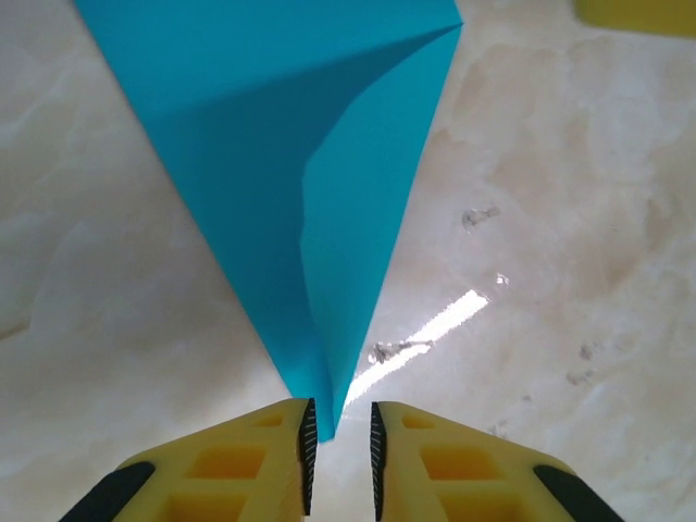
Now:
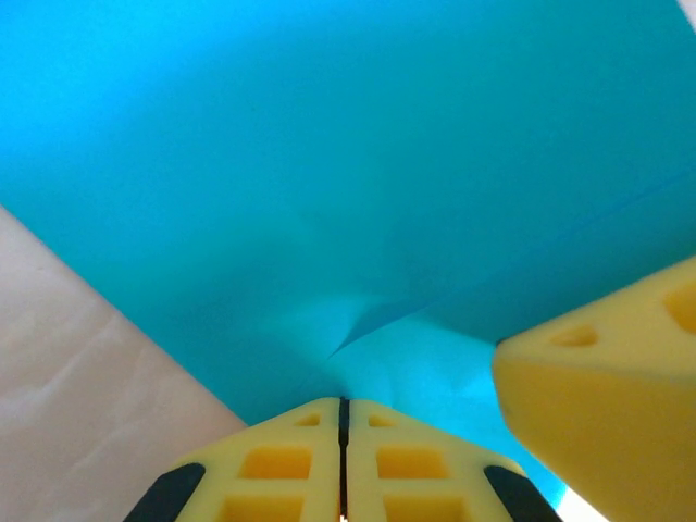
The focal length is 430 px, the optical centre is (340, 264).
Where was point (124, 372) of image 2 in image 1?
[65, 122]
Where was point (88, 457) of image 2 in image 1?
[43, 179]
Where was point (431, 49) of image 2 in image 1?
out of view
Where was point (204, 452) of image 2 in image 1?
on the gripper
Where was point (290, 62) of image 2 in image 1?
out of view
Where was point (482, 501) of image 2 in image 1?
on the gripper
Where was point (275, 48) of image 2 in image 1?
out of view
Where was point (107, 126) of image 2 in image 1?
out of view
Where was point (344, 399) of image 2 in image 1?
on the gripper
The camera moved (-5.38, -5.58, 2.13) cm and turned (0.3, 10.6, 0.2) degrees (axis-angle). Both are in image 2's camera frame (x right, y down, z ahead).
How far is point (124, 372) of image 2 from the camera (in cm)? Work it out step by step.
In image 1: (65, 122)
Lens distortion: small
Corrected for the turn = (65, 122) rotated by (-0.3, -10.6, -0.2) degrees = (-64, 104)
Disparity in y = 104 - 372 = -268 px
Pixels from centre = 104 - 264 = -160 px
Depth = (focal length * move down - pixels from centre * move ahead) / disparity = (430 * (-5.58) - (-160) * 2.13) / (-268) = (-2399.4 - (-340.8)) / (-268) = -2058.6 / (-268) = 7.7 cm
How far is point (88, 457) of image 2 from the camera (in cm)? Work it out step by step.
In image 1: (43, 179)
Lens distortion: small
Corrected for the turn = (43, 179) rotated by (-0.3, -10.6, -0.2) degrees = (-93, 169)
Disparity in y = 169 - 457 = -288 px
Pixels from centre = 169 - 264 = -95 px
Depth = (focal length * move down - pixels from centre * move ahead) / disparity = (430 * (-5.58) - (-95) * 2.13) / (-288) = (-2399.4 - (-202.35)) / (-288) = -2197.05 / (-288) = 7.6 cm
